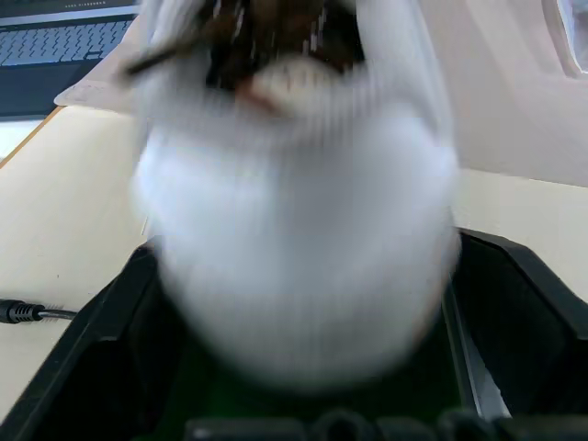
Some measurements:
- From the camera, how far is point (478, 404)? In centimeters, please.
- Depth: 7cm.
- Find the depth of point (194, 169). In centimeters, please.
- Roughly 6cm.
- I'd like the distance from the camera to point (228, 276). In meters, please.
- 0.06m.
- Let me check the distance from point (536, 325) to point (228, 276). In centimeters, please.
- I'd say 5cm.
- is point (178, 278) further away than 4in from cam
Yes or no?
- no
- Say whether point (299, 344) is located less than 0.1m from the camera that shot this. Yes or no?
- yes
